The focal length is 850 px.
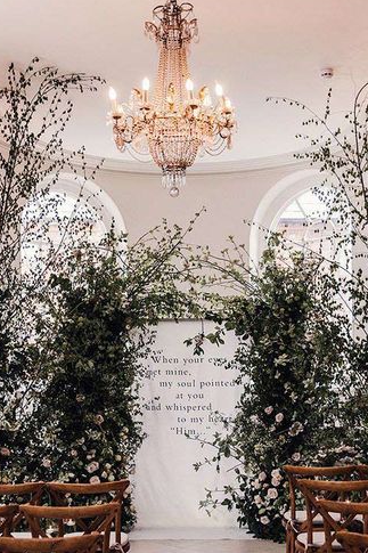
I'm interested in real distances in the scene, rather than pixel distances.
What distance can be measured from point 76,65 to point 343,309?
3059 mm

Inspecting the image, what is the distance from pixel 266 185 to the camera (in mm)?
9554

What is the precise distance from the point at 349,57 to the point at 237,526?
4.13m

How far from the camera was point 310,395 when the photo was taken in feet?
22.4

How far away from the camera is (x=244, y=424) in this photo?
23.5 ft

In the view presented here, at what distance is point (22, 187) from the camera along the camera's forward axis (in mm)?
6668

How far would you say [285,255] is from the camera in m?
8.14

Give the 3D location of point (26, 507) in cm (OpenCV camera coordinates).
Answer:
(-66, 97, 347)

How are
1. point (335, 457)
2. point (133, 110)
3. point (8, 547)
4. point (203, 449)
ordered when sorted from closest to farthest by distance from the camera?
point (8, 547) → point (133, 110) → point (335, 457) → point (203, 449)

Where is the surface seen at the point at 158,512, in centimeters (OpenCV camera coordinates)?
(-23, 218, 766)

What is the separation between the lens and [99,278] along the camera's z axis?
6.72 meters

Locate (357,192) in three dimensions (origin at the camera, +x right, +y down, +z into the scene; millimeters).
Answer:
(1323, -636, 6512)

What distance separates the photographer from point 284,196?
9.64 meters

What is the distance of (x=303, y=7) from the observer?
5677mm

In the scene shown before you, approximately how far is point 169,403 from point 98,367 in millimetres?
1424

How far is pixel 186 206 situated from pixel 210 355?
2.33 meters

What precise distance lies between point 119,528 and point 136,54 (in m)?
3.79

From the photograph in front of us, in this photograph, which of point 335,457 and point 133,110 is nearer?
point 133,110

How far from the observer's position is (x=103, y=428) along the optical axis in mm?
6551

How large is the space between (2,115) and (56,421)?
114 inches

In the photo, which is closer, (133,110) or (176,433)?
(133,110)

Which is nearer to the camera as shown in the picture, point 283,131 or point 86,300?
point 86,300

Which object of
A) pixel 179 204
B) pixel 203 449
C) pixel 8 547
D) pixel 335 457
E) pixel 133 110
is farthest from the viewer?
pixel 179 204
